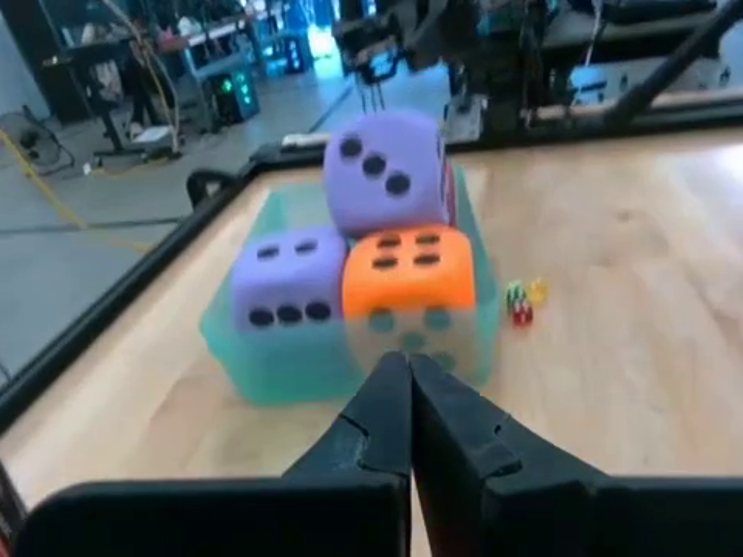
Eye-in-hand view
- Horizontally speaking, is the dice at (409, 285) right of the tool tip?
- Yes.
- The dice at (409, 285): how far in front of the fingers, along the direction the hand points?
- Roughly 17.4 cm.
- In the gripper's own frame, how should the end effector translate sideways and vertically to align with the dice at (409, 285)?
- Right 1.7 cm and down 4.4 cm.
